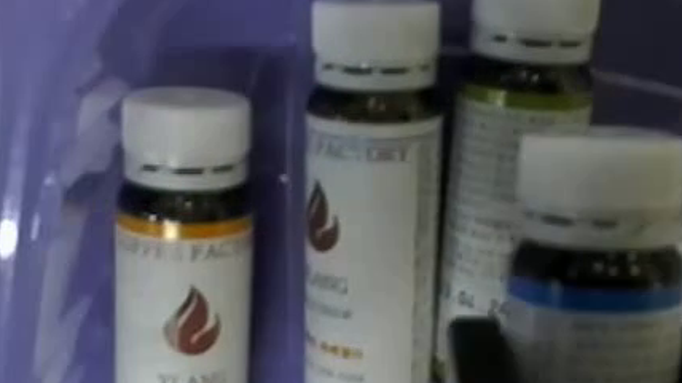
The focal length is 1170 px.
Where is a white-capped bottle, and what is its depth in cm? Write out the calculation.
Position in the image: (185, 125)
Edges: (113, 304), (250, 304)
Apparent span = 250 − 113 = 137 px
Real span ≈ 2.4 cm
Distance from the camera = focal length × real span ÷ apparent span = 1170 × 2.4 ÷ 137 = 20.5 cm
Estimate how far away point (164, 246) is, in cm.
20.3
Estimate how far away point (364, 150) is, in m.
0.203
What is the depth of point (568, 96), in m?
0.209
